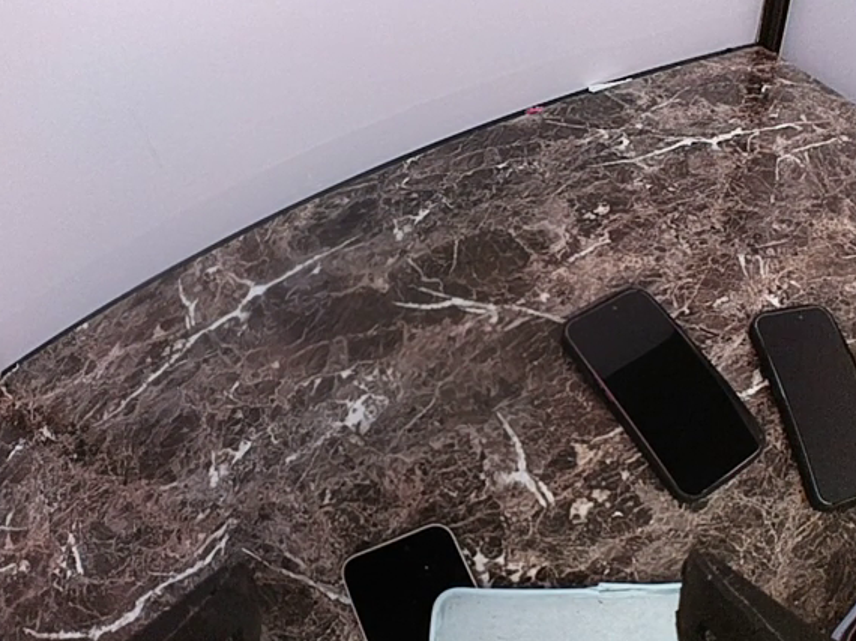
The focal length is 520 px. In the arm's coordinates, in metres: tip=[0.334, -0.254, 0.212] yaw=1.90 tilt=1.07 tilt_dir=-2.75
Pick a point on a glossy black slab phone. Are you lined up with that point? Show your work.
Glossy black slab phone: at (395, 580)
Going straight down, the gripper lands at: (505, 635)
Error right in the image ≈ -0.061 m
Error up in the image ≈ 0.034 m
Image right, in the arm's axes = (cos(yaw), sin(yaw)) = (cos(1.90), sin(1.90)) = (-0.323, 0.946)
Image up, in the arm's axes = (-sin(yaw), cos(yaw)) = (-0.946, -0.323)
Move = error right × image right + error up × image up = -0.061 × (-0.323, 0.946) + 0.034 × (-0.946, -0.323) = (-0.012, -0.069) m
New position = tip + move = (0.334, -0.254) + (-0.012, -0.069) = (0.322, -0.323) m
Distance to move = √((-0.012)² + (-0.069)²) = 0.070 m
Lined up (within 0.02 m)? 0.070 ≥ 0.02, so no
